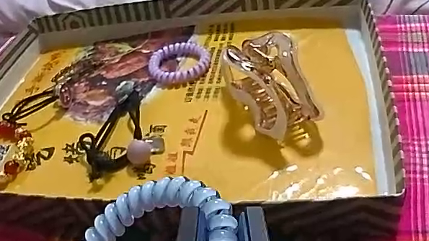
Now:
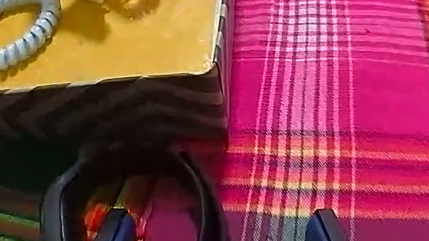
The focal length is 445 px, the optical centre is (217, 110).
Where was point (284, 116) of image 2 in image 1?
[426, 221]
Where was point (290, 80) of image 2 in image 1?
[427, 197]
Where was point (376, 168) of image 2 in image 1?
out of view
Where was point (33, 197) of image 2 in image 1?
out of view
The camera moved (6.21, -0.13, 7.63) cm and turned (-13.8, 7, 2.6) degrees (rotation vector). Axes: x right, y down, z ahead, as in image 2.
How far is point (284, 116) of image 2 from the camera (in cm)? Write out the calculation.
Match in image 1: (426, 221)
Lens distortion: too large to triangulate
Depth ≈ 15.3 cm
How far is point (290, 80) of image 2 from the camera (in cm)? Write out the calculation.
Match in image 1: (427, 197)
Lens distortion: too large to triangulate
Depth ≈ 16.3 cm
